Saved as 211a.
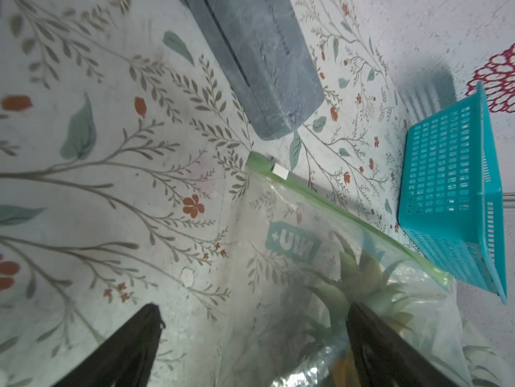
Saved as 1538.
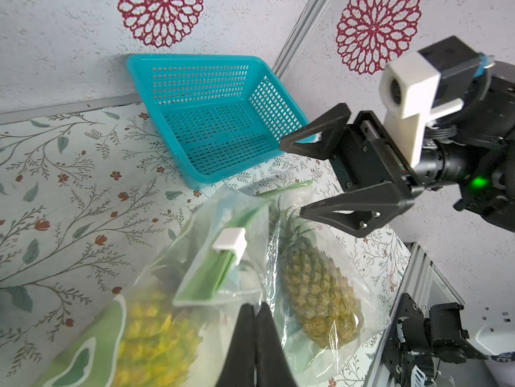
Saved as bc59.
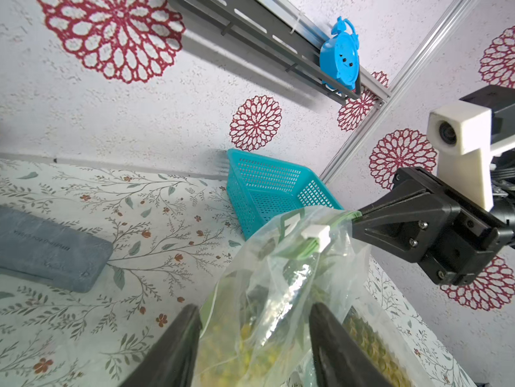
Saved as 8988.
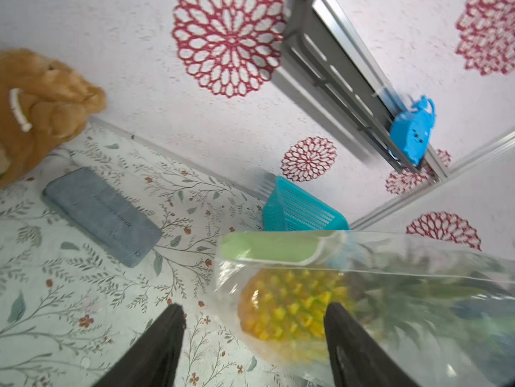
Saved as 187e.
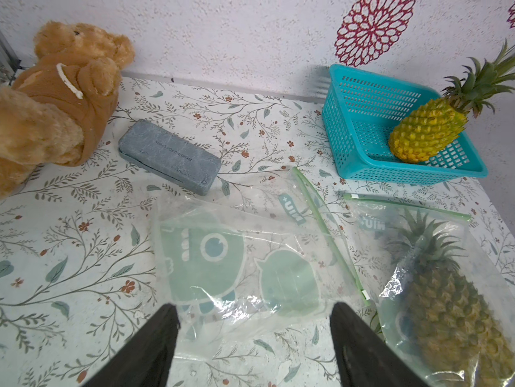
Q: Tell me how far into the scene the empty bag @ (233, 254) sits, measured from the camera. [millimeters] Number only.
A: 349
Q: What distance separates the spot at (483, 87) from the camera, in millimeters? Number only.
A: 416
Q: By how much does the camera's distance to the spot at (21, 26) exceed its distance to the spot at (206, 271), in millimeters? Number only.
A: 58
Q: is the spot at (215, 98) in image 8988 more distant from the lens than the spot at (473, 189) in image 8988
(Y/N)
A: N
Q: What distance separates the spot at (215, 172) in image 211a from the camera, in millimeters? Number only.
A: 152
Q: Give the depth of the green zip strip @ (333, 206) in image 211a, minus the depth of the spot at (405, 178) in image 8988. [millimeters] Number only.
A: -538
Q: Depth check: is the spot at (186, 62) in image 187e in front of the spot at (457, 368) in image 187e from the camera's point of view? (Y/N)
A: N
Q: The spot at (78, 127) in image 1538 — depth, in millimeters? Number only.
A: 386
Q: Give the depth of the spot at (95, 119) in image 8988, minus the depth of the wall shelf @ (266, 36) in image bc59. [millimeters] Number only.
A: 103
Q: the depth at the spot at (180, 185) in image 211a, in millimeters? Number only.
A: 137
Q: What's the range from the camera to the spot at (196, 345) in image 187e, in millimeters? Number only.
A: 287
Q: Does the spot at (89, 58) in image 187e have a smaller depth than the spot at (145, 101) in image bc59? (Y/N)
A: Y
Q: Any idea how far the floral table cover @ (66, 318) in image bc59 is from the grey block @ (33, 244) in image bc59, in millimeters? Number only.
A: 101
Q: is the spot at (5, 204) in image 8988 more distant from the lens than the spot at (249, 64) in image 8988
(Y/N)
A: N
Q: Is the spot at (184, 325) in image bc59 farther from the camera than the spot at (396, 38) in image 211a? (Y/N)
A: N
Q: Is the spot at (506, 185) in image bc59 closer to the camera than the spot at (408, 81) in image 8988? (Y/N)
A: Y
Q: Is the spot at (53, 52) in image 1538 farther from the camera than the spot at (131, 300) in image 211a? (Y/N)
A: Y
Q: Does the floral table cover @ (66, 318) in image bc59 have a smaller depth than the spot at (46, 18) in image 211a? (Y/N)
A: N
